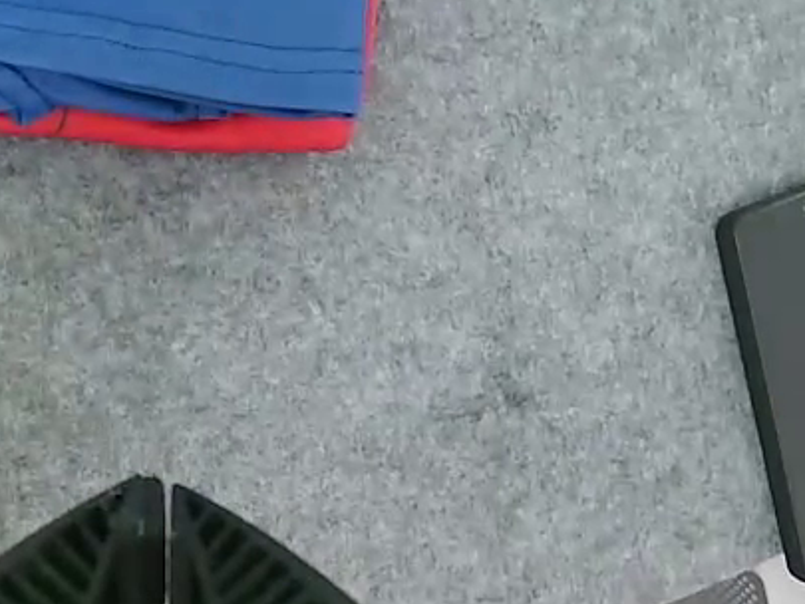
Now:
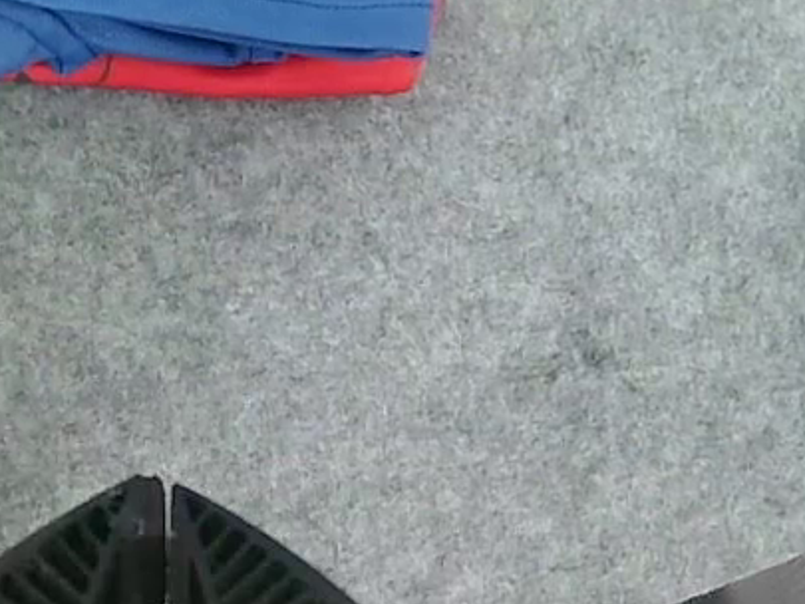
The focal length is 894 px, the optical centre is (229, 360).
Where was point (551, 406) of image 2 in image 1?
[477, 443]
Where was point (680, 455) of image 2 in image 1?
[596, 492]
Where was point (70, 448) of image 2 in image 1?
[20, 480]
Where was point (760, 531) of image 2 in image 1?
[671, 564]
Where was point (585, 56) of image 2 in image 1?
[503, 122]
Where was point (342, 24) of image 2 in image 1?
[282, 87]
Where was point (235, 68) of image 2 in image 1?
[183, 123]
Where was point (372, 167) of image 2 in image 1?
[310, 218]
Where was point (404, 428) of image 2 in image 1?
[340, 463]
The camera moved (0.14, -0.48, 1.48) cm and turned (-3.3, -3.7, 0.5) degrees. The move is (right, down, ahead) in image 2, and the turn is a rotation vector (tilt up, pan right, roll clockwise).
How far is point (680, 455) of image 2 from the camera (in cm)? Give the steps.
In image 1: (596, 492)
Lens distortion: small
Without the rotation = (596, 492) rotated by (3.3, 3.7, -0.5) degrees = (664, 439)
Parallax in x = 664 − 680 = -16 px
Pixels from centre = 664 − 229 = 435 px
Depth = (focal length × move right − pixels from centre × move ahead) ÷ parallax = (894 × 0.14 − 435 × 1.48) ÷ (-16) = (125.16 − 643.8) ÷ (-16) = -518.64 ÷ (-16) = 32.4 cm
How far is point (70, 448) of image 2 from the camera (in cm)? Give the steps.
In image 1: (20, 480)
Lens distortion: small
Without the rotation = (20, 480) rotated by (3.3, 3.7, -0.5) degrees = (82, 428)
Parallax in y = 428 − 448 = -20 px
Pixels from centre = 428 − 360 = 68 px
Depth = (focal length × move down − pixels from centre × move ahead) ÷ parallax = (894 × (-0.48) − 68 × 1.48) ÷ (-20) = (-429.12 − 100.64) ÷ (-20) = -529.76 ÷ (-20) = 26.5 cm
